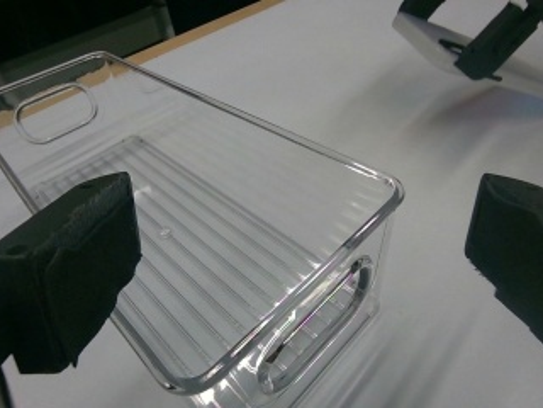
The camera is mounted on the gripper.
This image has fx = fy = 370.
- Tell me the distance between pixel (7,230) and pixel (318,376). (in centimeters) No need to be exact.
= 23
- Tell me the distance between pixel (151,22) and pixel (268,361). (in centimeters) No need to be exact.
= 196
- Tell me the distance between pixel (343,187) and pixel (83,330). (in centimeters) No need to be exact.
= 20
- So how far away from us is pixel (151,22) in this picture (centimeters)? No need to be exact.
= 175
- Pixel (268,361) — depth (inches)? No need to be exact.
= 4
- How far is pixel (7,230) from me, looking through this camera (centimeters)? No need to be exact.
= 26
